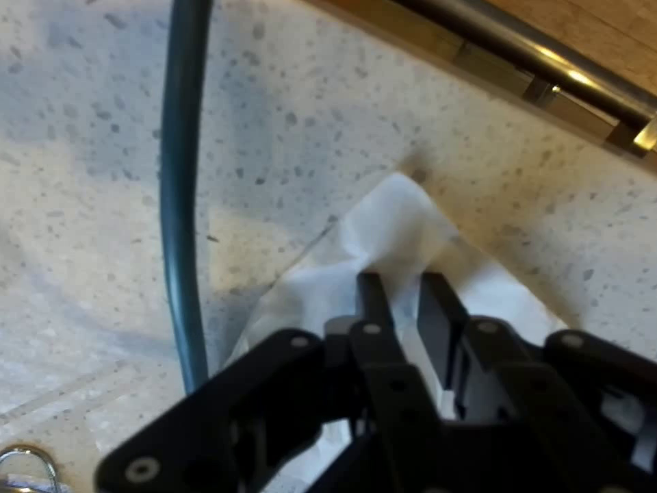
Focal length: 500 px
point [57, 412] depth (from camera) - 18.7 cm
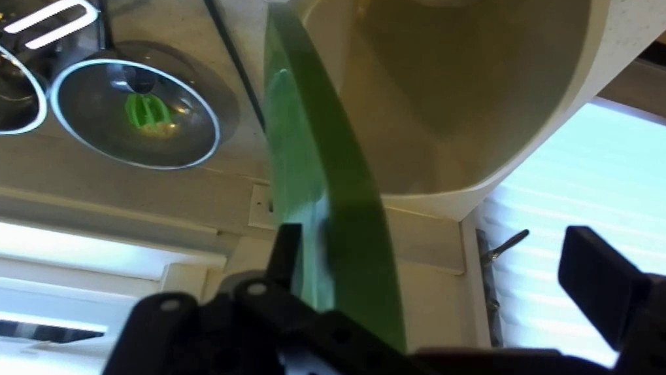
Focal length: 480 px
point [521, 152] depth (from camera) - 40.8 cm
